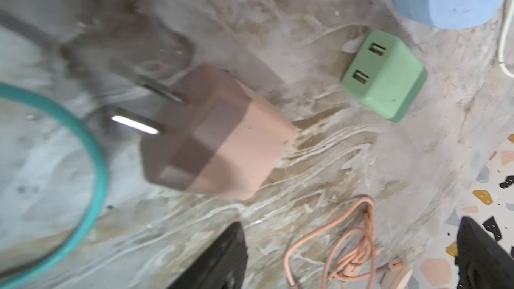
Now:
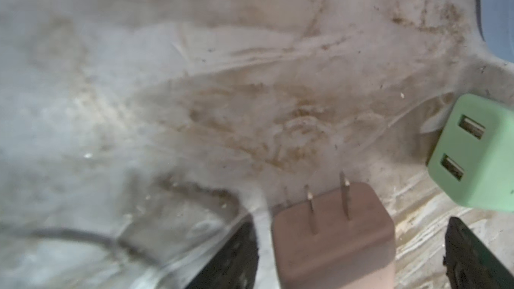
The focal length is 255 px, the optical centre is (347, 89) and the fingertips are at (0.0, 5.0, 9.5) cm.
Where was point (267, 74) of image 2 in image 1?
out of view
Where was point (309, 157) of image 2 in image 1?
[260, 35]
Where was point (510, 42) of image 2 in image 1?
out of view
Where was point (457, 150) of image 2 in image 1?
[365, 65]
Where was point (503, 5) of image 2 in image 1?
out of view
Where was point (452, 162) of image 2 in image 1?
[361, 75]
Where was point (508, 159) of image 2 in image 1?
[395, 73]
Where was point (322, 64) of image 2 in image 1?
out of view
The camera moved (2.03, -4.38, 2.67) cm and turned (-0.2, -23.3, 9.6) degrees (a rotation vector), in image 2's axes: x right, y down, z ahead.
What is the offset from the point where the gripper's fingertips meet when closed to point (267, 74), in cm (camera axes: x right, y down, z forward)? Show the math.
In image 1: out of view, so can't triangulate
Depth ≈ 7.9 cm
Right of the camera = (x - centre x) × depth / focal length = (267 - 347) × 7.9 / 255 = -2.5 cm
Down from the camera = (y - centre y) × depth / focal length = (74 - 89) × 7.9 / 255 = -0.5 cm
Offset = (right, down, depth) - fingertips = (-2.5, -0.5, 7.9) - (0.0, 5.0, 9.5) = (-2.5, -5.5, -1.6) cm
If I closed now, would that point be between the fingertips? no
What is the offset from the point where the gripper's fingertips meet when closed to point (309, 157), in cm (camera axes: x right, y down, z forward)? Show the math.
In image 1: (260, 35)
Lens distortion: small
Without the rotation = (260, 35) rotated by (0.2, 23.3, -9.6) degrees = (359, 43)
Shift in y = 43 - 157 = -114 px
Pixels from centre = 43 - 89 = -46 px
Depth = (focal length × move down - pixels from centre × move ahead) / shift = (255 × (-4.38) - (-46) × 2.67) / (-114) = (-1116.9 - (-122.82)) / (-114) = -994.08 / (-114) = 8.7 cm
Right of the camera = (x - centre x) × depth / focal length = (309 - 347) × 8.7 / 255 = -1.3 cm
Down from the camera = (y - centre y) × depth / focal length = (157 - 89) × 8.7 / 255 = 2.3 cm
Offset = (right, down, depth) - fingertips = (-1.3, 2.3, 8.7) - (0.0, 5.0, 9.5) = (-1.3, -2.7, -0.8) cm
If I closed now, would that point be between the fingertips? no
